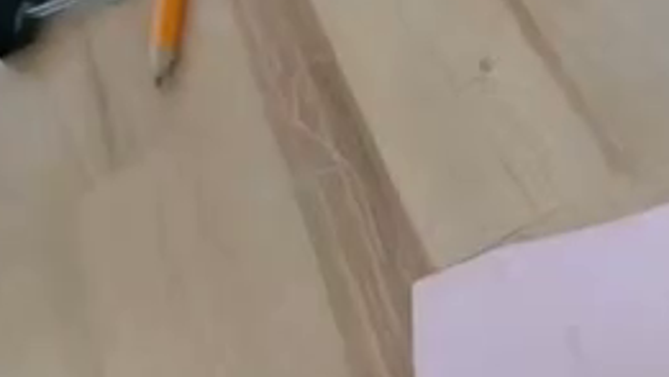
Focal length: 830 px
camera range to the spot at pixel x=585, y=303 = 167 millimetres.
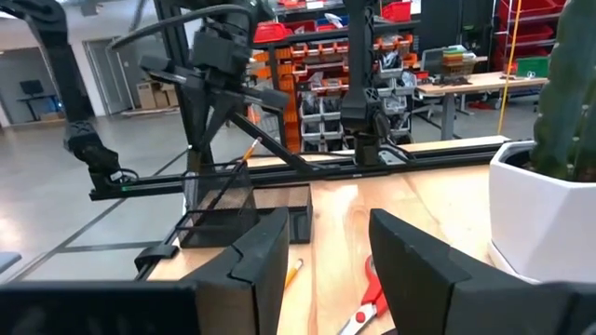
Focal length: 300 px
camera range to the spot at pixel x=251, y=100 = 384 millimetres.
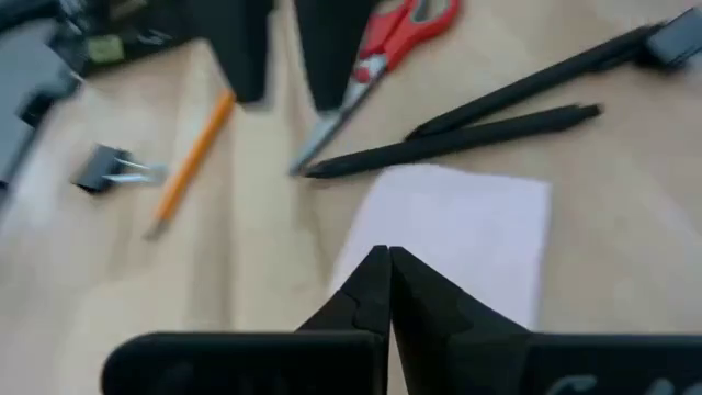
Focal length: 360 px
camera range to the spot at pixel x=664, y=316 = 118 millimetres.
